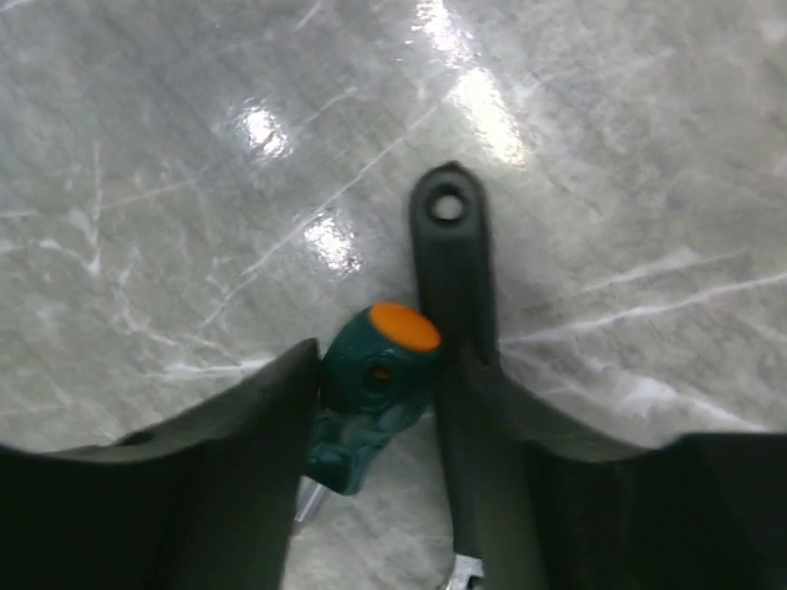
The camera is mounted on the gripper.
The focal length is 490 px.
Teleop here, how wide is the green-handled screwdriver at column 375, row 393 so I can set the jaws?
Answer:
2.7cm
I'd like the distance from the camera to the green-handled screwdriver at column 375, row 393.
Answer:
13.2cm
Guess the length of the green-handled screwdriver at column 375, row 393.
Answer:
5.7cm
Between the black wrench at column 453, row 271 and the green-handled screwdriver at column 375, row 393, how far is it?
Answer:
4.4cm
